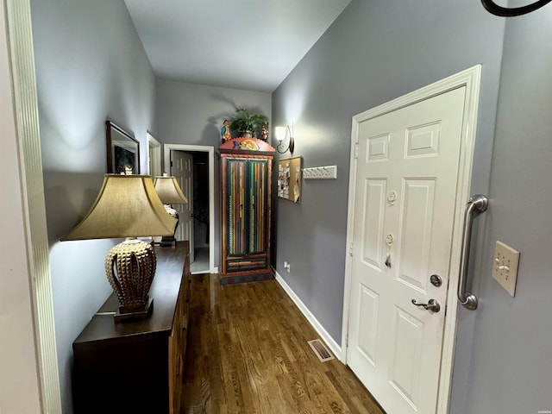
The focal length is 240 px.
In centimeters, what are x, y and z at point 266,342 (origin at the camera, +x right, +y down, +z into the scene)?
(-8, 125, 223)

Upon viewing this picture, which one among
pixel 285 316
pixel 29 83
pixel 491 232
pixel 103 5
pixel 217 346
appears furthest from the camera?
pixel 285 316

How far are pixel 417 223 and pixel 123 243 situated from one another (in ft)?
4.88

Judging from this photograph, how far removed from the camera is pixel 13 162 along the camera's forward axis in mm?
645

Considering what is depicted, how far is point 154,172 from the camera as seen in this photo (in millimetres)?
3301

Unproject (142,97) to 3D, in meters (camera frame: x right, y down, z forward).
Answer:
(-1.39, -1.14, 2.52)

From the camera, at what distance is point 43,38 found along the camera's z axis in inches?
34.1

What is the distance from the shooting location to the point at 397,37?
4.70ft

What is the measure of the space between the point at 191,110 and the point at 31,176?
3.20 m

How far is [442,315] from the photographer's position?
3.84 ft

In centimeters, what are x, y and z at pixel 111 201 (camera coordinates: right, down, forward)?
(-66, -2, 97)

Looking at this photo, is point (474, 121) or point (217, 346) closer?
point (474, 121)

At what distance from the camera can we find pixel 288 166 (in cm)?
316

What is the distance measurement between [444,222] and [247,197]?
261 centimetres

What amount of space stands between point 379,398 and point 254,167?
109 inches

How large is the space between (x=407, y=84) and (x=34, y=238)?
177 centimetres

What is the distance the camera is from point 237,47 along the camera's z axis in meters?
2.54

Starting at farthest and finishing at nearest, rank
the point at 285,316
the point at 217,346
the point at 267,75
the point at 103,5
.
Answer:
the point at 267,75
the point at 285,316
the point at 217,346
the point at 103,5

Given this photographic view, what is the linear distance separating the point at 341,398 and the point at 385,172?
5.14 ft

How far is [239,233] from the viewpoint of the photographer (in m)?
3.48

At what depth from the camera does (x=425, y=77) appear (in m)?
1.25

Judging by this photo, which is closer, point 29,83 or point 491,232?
point 29,83

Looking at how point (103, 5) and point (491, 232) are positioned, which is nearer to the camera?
point (491, 232)
